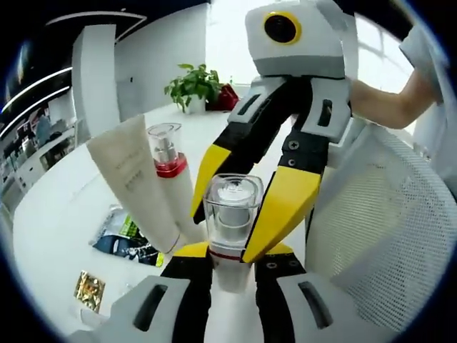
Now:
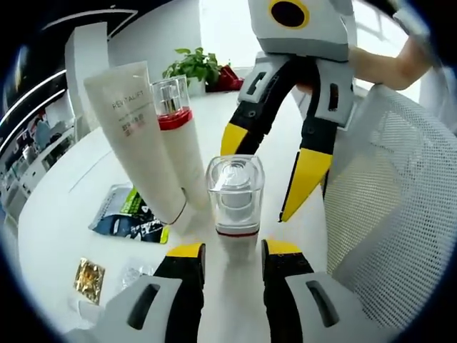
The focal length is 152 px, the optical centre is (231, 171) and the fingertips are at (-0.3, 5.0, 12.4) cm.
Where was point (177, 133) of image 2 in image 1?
[173, 181]
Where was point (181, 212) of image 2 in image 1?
[174, 244]
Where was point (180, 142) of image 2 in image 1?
[175, 188]
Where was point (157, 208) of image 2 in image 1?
[153, 241]
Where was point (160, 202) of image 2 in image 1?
[156, 237]
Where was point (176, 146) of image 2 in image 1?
[171, 192]
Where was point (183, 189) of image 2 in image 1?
[177, 225]
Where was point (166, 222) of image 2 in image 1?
[161, 251]
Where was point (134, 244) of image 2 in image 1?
[132, 264]
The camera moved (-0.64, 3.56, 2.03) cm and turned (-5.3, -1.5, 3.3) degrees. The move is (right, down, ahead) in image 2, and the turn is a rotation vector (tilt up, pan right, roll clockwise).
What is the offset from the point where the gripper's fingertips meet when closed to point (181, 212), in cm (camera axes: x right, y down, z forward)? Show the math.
Match in image 1: (174, 244)
Lens distortion: too large to triangulate
Depth ≈ 16.1 cm
Right of the camera ≈ -5.7 cm
Down from the camera ≈ 4.6 cm
Offset = (right, down, depth) - fingertips = (-5.7, 4.6, 16.1) - (-0.3, 5.0, 12.4) = (-5.4, -0.4, 3.7) cm
Would closing now pinch that exact spot? no
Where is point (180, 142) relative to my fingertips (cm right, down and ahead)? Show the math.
Match in image 1: (175, 188)
Lens distortion: too large to triangulate
Depth ≈ 13.9 cm
Right of the camera ≈ -5.0 cm
Down from the camera ≈ -2.8 cm
Offset = (right, down, depth) - fingertips = (-5.0, -2.8, 13.9) - (-0.3, 5.0, 12.4) = (-4.7, -7.8, 1.5) cm
Would closing now pinch that exact spot? no
